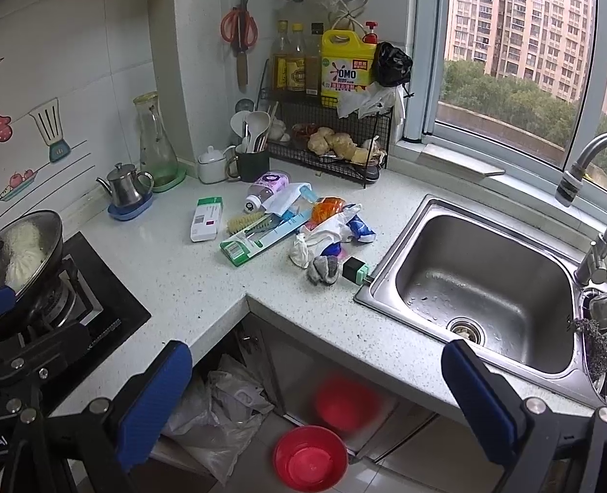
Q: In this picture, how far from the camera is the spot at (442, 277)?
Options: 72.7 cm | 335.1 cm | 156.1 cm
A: 72.7 cm
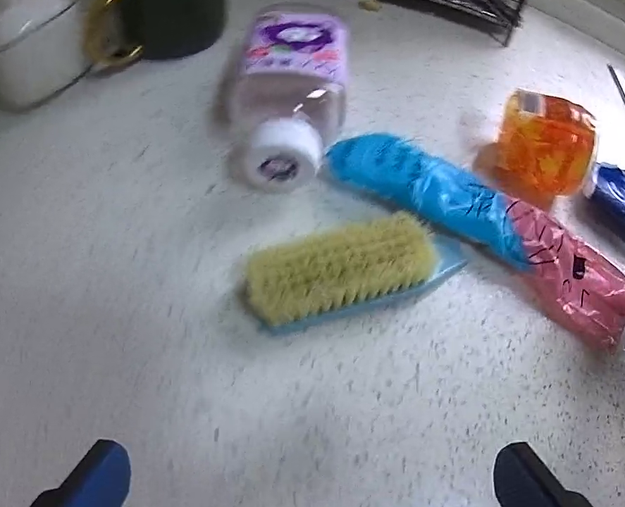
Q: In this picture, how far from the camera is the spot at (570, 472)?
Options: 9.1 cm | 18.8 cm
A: 18.8 cm
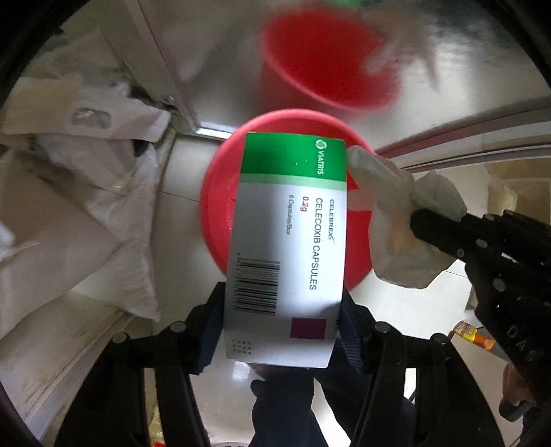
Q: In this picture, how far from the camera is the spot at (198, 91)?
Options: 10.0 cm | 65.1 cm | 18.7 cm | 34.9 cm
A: 18.7 cm
